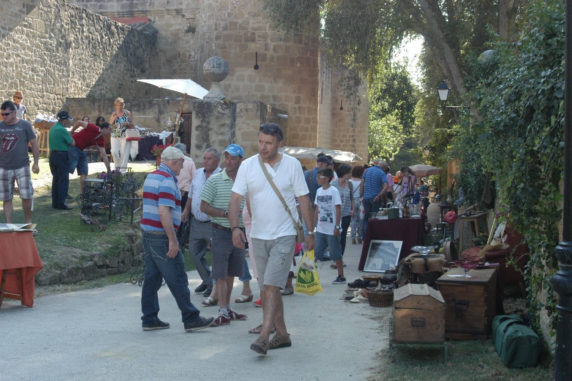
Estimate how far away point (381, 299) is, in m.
7.320
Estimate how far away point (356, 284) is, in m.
8.133
